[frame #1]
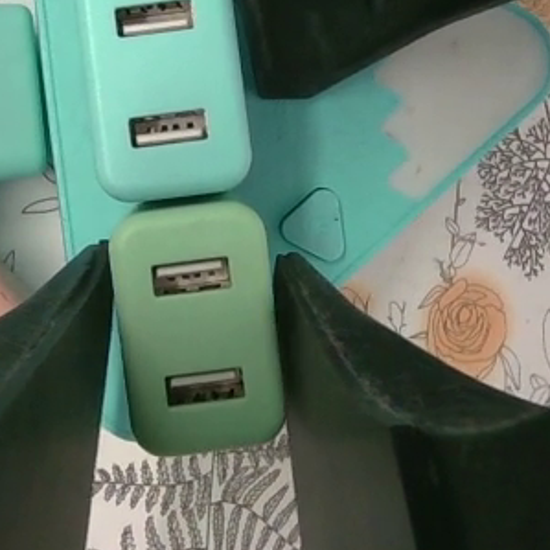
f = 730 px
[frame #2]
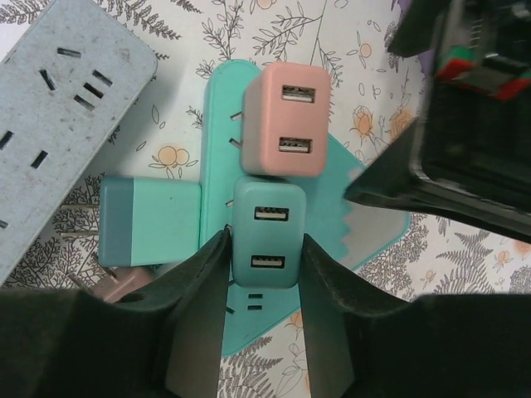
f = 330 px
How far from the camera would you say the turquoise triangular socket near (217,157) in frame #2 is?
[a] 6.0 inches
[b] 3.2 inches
a
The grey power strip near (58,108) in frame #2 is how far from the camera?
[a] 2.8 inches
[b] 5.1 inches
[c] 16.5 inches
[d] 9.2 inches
b
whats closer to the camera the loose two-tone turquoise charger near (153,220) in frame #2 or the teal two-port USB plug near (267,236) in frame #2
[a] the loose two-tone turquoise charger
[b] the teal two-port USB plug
b
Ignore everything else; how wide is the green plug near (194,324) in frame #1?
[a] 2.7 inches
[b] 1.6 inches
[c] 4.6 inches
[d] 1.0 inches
d
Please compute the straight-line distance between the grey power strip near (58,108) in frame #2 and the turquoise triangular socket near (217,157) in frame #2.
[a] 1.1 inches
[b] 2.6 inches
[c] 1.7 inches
b
